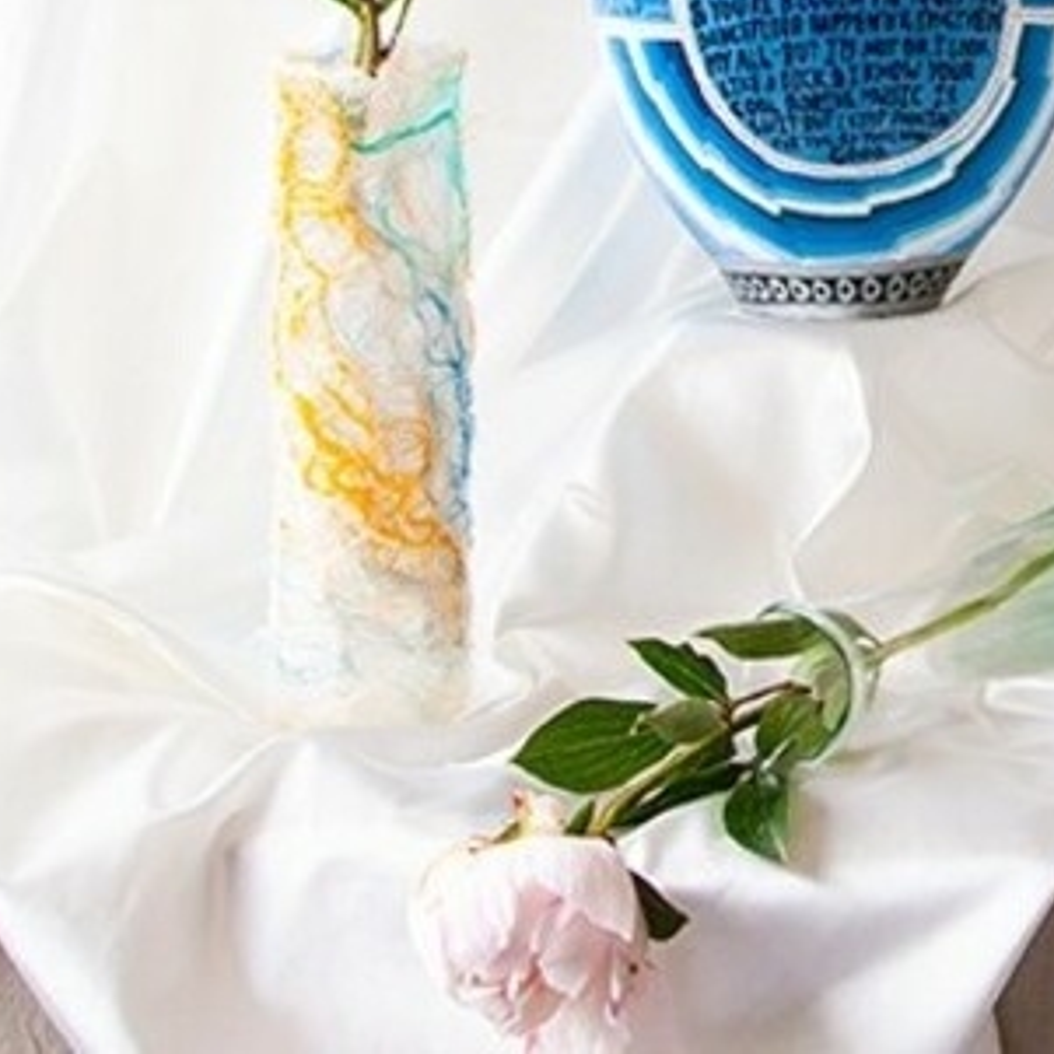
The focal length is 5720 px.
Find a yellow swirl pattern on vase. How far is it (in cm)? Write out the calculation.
Position in the image: (369, 390)
Endpoints: (376, 75), (376, 719)
Span in the image = 719 - 75 = 644 px
Real span ≈ 22.1 cm
Distance = focal length × real span / span in the image = 5720 × 22.1 / 644 = 196.3 cm
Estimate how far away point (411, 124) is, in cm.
196.0
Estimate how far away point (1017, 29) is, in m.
2.10
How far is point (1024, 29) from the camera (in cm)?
209.8
